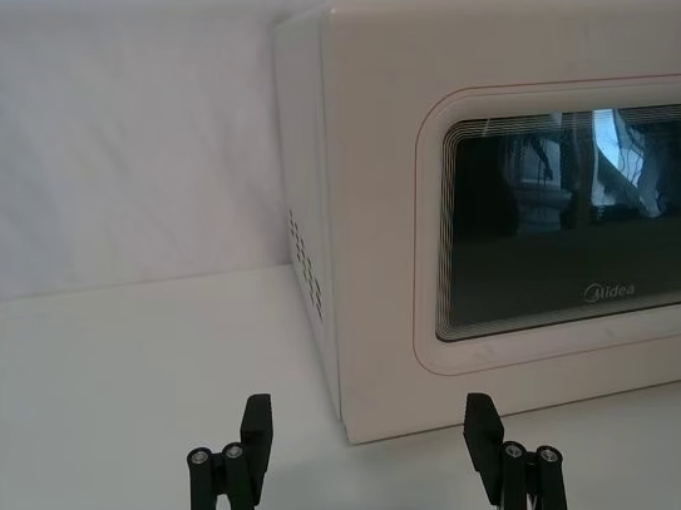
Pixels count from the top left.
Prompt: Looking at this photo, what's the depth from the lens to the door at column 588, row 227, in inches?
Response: ~11.0 inches

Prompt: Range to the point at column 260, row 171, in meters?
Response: ~0.524 meters

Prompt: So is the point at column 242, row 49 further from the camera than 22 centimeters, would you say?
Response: yes

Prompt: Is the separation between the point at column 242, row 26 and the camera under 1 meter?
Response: yes

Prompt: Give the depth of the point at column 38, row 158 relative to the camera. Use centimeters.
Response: ~46.6 centimeters

